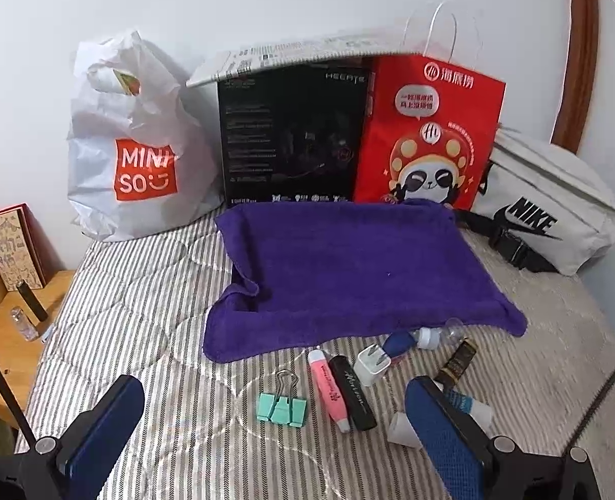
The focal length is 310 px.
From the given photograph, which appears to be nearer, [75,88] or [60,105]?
[75,88]

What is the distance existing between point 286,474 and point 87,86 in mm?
434

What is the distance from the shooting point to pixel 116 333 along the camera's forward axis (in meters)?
0.300

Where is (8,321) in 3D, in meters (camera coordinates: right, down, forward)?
(-0.690, 0.141, 0.459)

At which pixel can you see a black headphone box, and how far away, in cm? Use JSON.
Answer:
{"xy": [291, 139], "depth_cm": 43.9}

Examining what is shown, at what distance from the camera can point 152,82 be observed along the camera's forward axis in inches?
10.89

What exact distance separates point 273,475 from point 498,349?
0.974 feet

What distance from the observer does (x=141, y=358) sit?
0.280 m

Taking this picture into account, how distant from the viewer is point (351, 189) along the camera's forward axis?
50.6cm

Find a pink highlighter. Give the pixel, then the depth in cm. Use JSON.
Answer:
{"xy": [329, 388], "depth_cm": 26.7}

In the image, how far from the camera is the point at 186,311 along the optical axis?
335mm

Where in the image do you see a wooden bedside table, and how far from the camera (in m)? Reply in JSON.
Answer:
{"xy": [12, 342], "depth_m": 0.421}

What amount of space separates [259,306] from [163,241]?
0.199 m

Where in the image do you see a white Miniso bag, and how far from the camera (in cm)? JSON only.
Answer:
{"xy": [129, 150], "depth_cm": 34.1}

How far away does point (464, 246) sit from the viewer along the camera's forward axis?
1.382 ft

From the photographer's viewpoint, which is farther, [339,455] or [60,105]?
[60,105]

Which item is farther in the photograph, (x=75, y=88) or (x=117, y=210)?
(x=117, y=210)

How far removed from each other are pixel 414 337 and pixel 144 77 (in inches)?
16.04

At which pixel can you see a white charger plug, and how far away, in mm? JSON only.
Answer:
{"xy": [371, 366], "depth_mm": 271}

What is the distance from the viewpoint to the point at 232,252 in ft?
1.195

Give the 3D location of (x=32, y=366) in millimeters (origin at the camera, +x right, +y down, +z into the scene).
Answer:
(-528, 207, 394)

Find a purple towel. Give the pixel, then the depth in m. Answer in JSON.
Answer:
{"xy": [357, 276], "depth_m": 0.393}

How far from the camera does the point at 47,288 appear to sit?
1.815 ft
